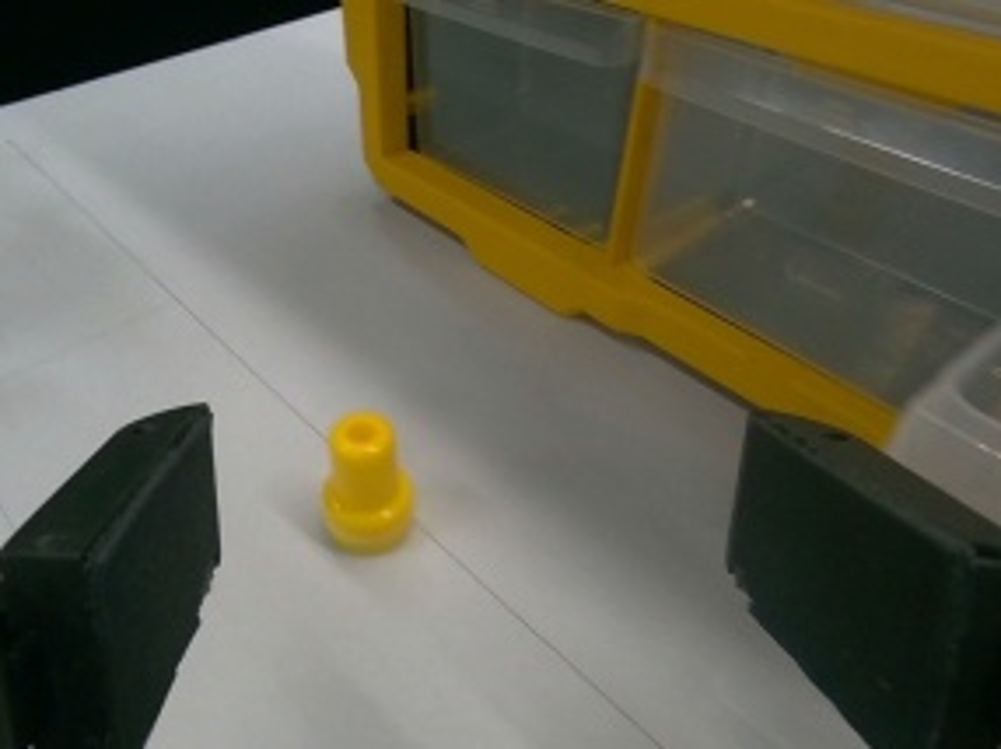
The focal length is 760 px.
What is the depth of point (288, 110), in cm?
43.0
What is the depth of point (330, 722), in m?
0.184
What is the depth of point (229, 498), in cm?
23.4
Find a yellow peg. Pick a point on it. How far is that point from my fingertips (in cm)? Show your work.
Where the fingertips would meet: pixel (464, 463), depth ~ 11.2 cm
Yellow peg: pixel (365, 484), depth ~ 19.9 cm
Forward = object depth - fingertip depth = 19.9 - 11.2 = 8.7 cm
Right of the fingertips ~ -1.9 cm
Down from the fingertips ~ 1.1 cm
Total distance = sqrt(forward**2 + right**2 + down**2) = sqrt(8.7**2 + (-1.9)**2 + 1.1**2) = 9.0 cm
